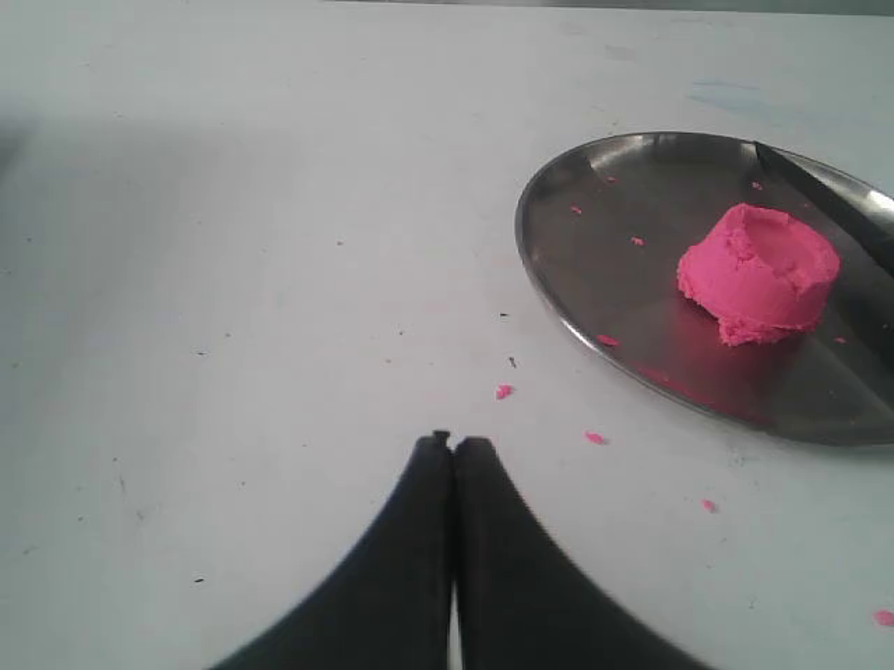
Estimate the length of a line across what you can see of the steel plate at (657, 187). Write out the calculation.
Real size ≈ 24.3 cm
Edges: (570, 151), (878, 443)
Apparent size = √((878 − 570)² + (443 − 151)²) = 424 px
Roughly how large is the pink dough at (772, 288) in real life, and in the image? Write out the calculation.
Real size ≈ 6.8 cm
Edges: (713, 227), (811, 329)
Apparent size = √((811 − 713)² + (329 − 227)²) = 141 px
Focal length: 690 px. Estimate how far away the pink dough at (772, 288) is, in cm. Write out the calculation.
Depth = focal length × real size ÷ apparent size = 690 × 6.8 ÷ 141 = 33.3 cm
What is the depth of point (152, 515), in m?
0.246
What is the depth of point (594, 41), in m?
0.644
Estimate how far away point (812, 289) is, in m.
0.327
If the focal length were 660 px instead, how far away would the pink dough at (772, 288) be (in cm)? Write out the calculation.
Depth = focal length × real size ÷ apparent size = 660 × 6.8 ÷ 141 = 31.8 cm
